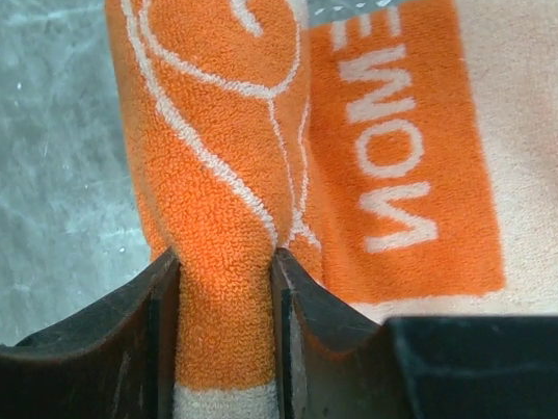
1. In terms of depth, which comes first from the camera: point column 384, row 257 or point column 84, row 125?
A: point column 384, row 257 B: point column 84, row 125
A
2. In terms of depth, which comes first from the camera: point column 43, row 141 or point column 242, row 384?
A: point column 43, row 141 B: point column 242, row 384
B
3. In terms of depth, which comes first from the camera: point column 359, row 333 or point column 29, row 141?
A: point column 29, row 141 B: point column 359, row 333
B
4. Distance of point column 84, row 125 relative to point column 29, row 141?
A: 1.5 in B: 2.8 in
A
5. So how far away from us is point column 125, row 407 in this picture?
A: 1.9 in B: 3.1 in C: 5.2 in D: 8.6 in
B
